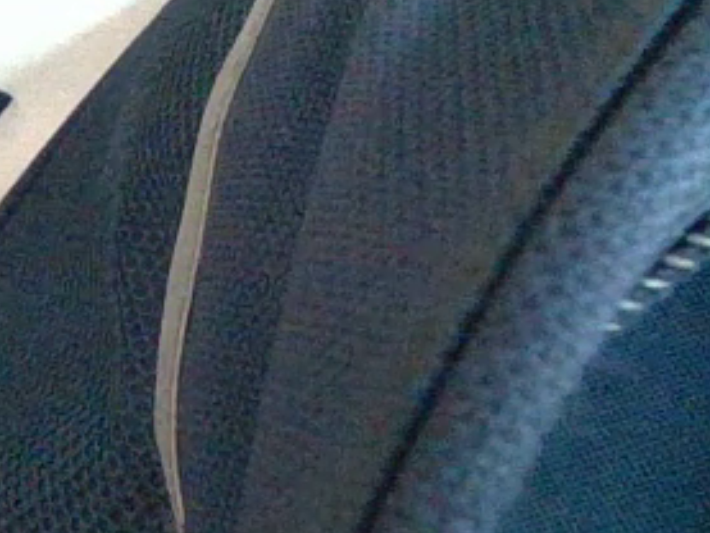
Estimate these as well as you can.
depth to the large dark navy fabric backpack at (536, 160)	6.4 cm
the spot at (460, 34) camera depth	7.8 cm
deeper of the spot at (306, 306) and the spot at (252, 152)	the spot at (252, 152)
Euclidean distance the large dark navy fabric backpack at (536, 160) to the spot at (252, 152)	4.1 cm
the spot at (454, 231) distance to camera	6.4 cm
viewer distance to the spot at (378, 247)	6.9 cm
